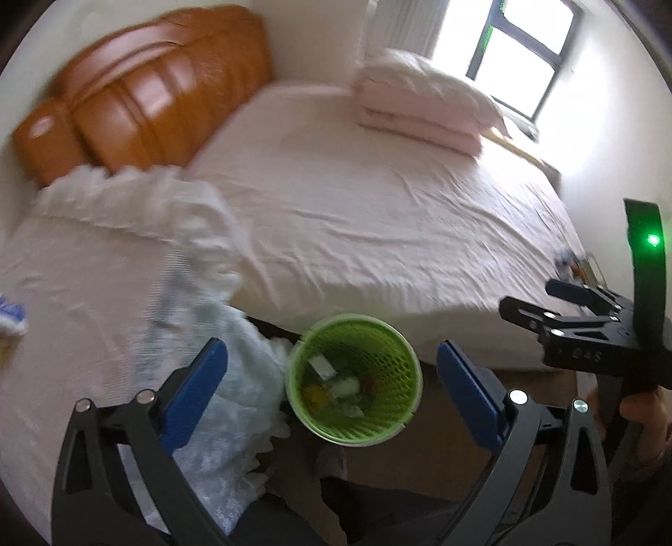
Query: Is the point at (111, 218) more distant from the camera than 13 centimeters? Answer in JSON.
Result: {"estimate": true}
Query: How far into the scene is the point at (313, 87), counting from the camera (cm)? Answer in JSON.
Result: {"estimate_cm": 124.1}
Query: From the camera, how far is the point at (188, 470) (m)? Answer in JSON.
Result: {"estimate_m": 0.249}
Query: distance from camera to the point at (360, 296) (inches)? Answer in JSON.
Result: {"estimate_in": 23.2}
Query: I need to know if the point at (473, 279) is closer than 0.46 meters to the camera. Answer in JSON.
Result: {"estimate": false}
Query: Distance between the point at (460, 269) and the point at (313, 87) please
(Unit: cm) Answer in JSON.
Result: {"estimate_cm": 132.1}
